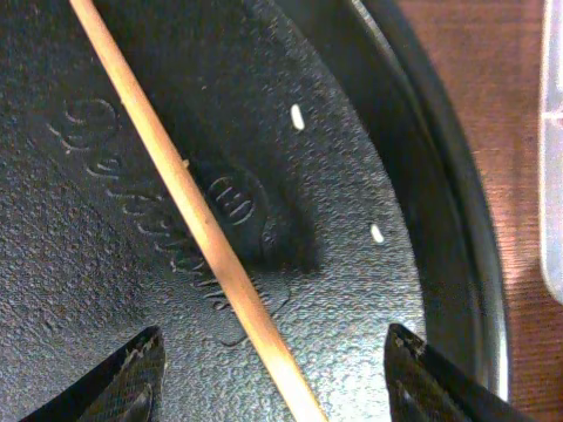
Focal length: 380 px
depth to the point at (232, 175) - 108 mm
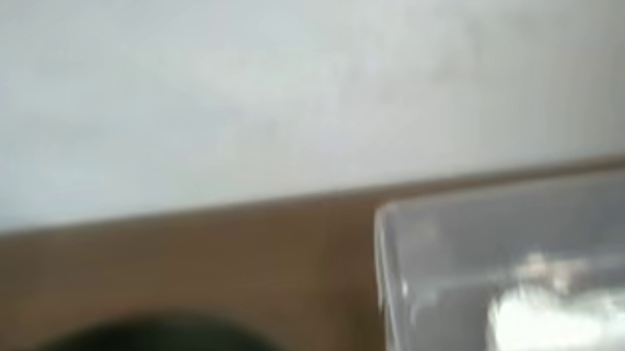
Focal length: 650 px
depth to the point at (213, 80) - 671 mm
